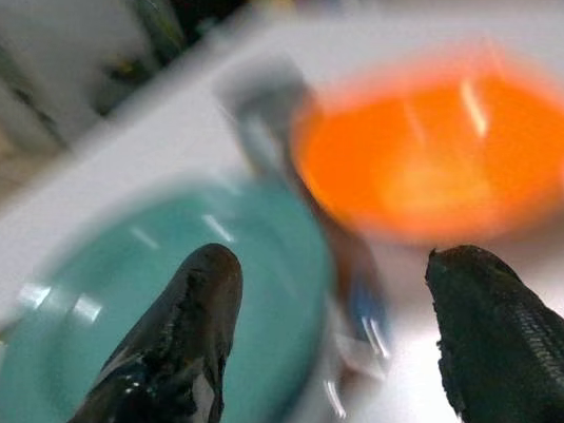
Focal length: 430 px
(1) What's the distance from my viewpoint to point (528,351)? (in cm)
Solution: 6.2
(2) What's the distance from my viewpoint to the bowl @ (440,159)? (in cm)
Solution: 33.0
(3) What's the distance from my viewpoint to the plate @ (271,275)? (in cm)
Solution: 28.9
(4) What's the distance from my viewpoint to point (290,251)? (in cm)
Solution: 29.4
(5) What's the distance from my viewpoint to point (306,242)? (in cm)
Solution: 29.1
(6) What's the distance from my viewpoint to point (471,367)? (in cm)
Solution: 7.9
